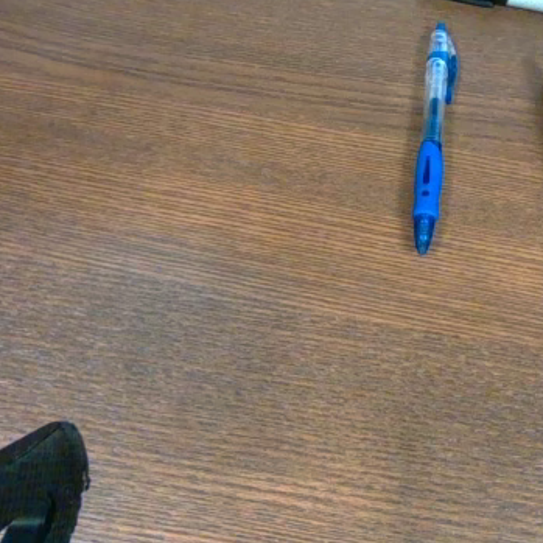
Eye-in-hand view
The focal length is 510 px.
How far am I from the blue pen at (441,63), measured at the fingertips (millimeters)? A rough figure will do. Don't use digits.
Answer: two hundred eighteen millimetres
